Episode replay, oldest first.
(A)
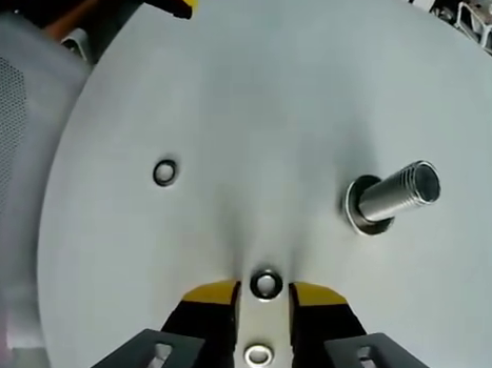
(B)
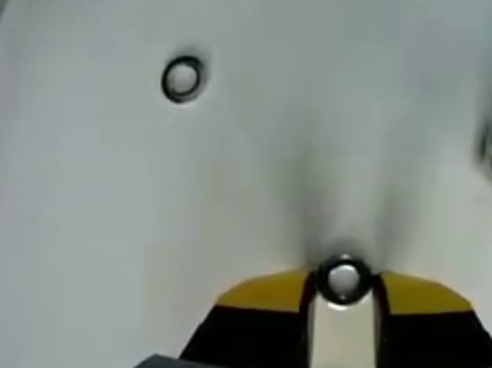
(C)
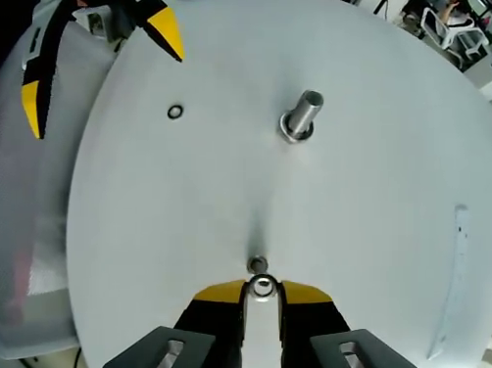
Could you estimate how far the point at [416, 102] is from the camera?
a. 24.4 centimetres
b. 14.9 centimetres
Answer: a.
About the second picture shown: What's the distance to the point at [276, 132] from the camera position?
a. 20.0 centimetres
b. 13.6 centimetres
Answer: b.
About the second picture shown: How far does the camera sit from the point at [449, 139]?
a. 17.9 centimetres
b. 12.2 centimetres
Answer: b.
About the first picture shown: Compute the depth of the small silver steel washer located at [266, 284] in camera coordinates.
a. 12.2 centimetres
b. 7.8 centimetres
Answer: a.
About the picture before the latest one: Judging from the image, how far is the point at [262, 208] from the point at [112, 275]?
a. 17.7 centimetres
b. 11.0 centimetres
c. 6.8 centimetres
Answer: c.
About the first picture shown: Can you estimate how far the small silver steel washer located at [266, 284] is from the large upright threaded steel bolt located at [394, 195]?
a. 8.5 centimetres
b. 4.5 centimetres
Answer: a.
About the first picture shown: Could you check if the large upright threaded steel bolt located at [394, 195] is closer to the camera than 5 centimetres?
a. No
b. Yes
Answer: a.
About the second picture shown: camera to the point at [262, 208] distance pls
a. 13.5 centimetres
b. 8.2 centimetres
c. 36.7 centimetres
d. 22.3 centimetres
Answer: a.
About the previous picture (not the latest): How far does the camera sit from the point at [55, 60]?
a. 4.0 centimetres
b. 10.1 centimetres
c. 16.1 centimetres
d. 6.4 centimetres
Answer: c.
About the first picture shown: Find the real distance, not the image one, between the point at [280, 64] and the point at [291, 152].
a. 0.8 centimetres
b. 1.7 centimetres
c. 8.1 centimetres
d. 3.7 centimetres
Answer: c.
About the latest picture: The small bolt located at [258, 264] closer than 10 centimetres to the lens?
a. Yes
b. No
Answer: b.
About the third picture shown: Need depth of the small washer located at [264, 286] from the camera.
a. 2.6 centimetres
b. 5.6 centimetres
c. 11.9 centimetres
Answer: c.
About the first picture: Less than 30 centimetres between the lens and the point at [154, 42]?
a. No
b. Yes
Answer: b.
